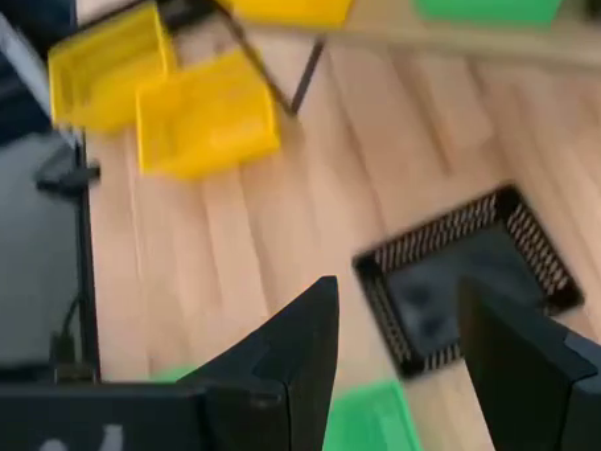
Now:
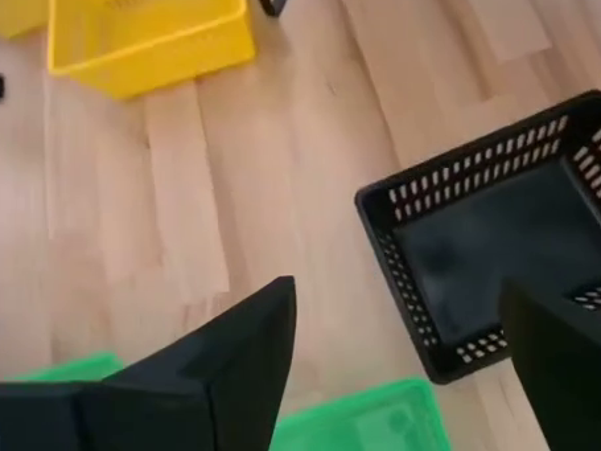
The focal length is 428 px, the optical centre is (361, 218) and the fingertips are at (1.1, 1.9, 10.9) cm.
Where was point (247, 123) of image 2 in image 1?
[276, 197]
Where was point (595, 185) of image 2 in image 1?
[521, 244]
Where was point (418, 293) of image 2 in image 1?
[399, 320]
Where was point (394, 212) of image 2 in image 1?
[381, 265]
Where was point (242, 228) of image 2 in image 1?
[276, 276]
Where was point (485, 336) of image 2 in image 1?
[445, 349]
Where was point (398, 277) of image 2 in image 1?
[383, 310]
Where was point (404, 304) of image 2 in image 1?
[387, 329]
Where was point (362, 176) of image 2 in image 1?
[360, 237]
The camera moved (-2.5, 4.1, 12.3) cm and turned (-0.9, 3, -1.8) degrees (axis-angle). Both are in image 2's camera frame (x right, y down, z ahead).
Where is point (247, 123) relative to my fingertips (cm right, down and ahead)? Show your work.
Match in image 1: (276, 197)
Lens distortion: small
With the camera's turn undone = (276, 197) rotated by (0.9, -3, 1.8) degrees = (253, 187)
Disparity in y = 187 - 123 = 64 px
Pixels from centre = 187 - 218 = -31 px
Depth = (focal length × move down - pixels from centre × move ahead) / disparity = (428 × 4.1 - (-31) × 12.3) / 64 = (1754.8 - (-381.3)) / 64 = 2136.1 / 64 = 33.4 cm
Right of the camera = (x - centre x) × depth / focal length = (247 - 361) × 33.4 / 428 = -8.9 cm
Down from the camera = (y - centre y) × depth / focal length = (123 - 218) × 33.4 / 428 = -7.4 cm
From the fingertips = (right, down, depth) - fingertips = (-8.9, -7.4, 33.4) - (1.1, 1.9, 10.9) = (-10.0, -9.3, 22.5) cm
Between the fingers? no
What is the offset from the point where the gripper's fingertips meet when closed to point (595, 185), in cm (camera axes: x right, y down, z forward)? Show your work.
Match in image 1: (521, 244)
Lens distortion: small
With the camera's turn undone = (521, 244) rotated by (0.9, -3, 1.8) degrees = (495, 241)
Disparity in x = 495 - 595 = -100 px
Pixels from centre = 495 - 361 = 134 px
Depth = (focal length × move right - pixels from centre × move ahead) / disparity = (428 × (-2.5) - 134 × 12.3) / (-100) = (-1070 - 1648.2) / (-100) = -2718.2 / (-100) = 27.2 cm
Right of the camera = (x - centre x) × depth / focal length = (595 - 361) × 27.2 / 428 = 14.9 cm
Down from the camera = (y - centre y) × depth / focal length = (185 - 218) × 27.2 / 428 = -2.1 cm
From the fingertips = (right, down, depth) - fingertips = (14.9, -2.1, 27.2) - (1.1, 1.9, 10.9) = (13.8, -4.0, 16.3) cm
Between the fingers? no
